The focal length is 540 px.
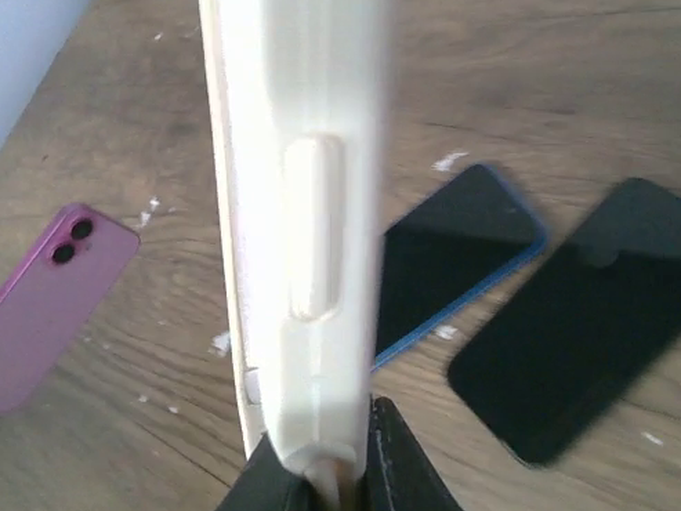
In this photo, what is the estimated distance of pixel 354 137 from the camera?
0.045m

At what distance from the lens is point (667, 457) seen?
0.777ft

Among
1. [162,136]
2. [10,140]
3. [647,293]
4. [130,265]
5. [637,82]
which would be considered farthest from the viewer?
[10,140]

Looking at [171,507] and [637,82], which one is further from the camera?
[171,507]

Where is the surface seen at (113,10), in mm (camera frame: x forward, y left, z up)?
(685, 297, 322)

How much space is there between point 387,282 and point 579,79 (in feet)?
0.561

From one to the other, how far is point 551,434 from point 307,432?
9.09 inches

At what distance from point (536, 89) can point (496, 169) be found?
6.0 cm

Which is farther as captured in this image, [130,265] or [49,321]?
[130,265]

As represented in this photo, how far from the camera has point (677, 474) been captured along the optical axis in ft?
0.764

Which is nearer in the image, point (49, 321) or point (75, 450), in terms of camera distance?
point (49, 321)

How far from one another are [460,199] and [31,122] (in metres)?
0.598

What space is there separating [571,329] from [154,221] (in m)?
0.350

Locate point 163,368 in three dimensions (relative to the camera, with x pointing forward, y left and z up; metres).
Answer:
(0.397, 0.130, -0.083)

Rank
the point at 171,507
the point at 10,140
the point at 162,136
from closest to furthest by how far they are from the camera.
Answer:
the point at 171,507
the point at 162,136
the point at 10,140

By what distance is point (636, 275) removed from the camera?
262mm

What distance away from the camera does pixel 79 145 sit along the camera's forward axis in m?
0.586

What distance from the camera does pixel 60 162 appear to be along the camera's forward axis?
0.592 meters

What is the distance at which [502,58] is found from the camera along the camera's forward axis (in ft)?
1.184

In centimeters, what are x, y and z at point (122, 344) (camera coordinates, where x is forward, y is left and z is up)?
(42.8, 17.4, -7.1)

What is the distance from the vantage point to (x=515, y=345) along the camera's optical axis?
0.277m

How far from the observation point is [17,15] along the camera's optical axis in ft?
2.361

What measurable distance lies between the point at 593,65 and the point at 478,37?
0.086 meters
